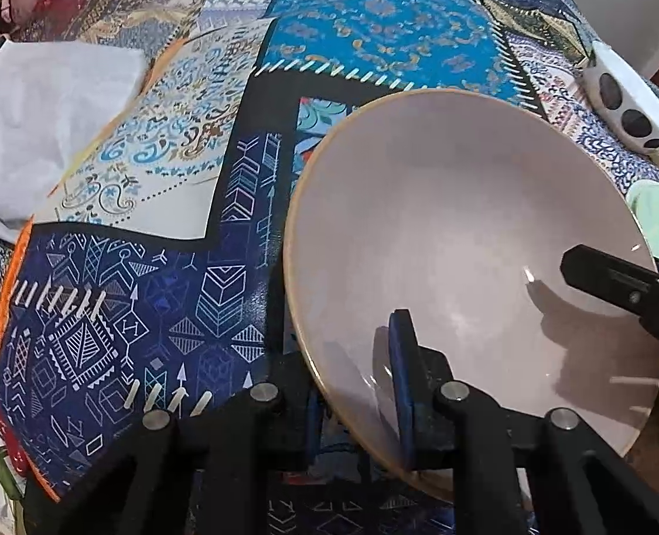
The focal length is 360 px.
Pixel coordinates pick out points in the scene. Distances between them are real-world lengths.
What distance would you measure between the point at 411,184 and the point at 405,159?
0.01 meters

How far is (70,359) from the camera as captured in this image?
12.3cm

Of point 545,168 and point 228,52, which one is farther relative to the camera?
point 228,52

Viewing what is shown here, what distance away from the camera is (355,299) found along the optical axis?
118 millimetres

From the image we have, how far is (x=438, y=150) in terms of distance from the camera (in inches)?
5.60

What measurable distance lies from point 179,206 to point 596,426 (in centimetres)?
20.4

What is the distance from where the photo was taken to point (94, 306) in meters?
0.13

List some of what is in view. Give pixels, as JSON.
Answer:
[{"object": "white cloth", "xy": [21, 117]}]

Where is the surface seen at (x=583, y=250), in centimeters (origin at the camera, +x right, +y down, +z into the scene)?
(10.3, -0.5, 12.0)

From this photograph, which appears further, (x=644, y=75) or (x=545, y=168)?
(x=644, y=75)

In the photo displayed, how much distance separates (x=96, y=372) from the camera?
121 mm

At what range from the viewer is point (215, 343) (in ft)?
0.42

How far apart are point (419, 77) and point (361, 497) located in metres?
0.25

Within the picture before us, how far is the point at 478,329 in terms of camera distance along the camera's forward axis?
0.14 metres

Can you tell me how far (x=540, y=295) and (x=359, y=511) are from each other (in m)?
0.12

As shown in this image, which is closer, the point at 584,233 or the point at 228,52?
the point at 584,233

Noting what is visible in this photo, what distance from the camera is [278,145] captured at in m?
0.17

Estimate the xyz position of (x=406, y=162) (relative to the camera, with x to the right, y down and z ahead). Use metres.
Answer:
(0.031, -0.042, 0.137)
